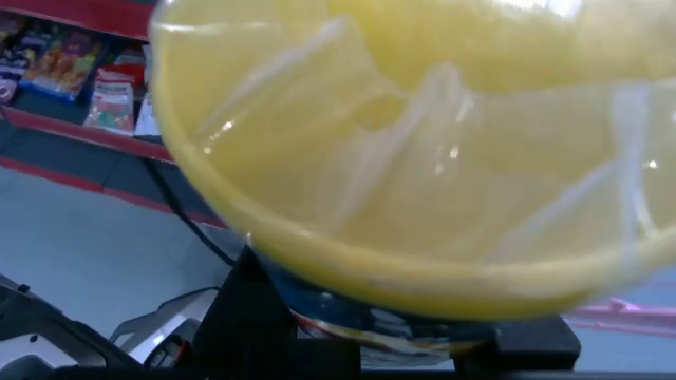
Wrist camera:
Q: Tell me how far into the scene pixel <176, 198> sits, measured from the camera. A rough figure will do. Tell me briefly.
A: The range from the camera to pixel <176, 198> is 1163mm.
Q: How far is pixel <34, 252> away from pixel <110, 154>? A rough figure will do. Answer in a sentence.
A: The vector from pixel <34, 252> to pixel <110, 154> has a length of 455mm.
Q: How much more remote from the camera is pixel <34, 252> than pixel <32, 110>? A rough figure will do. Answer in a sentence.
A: Taking pixel <32, 110> as the reference, pixel <34, 252> is farther away by 423mm.
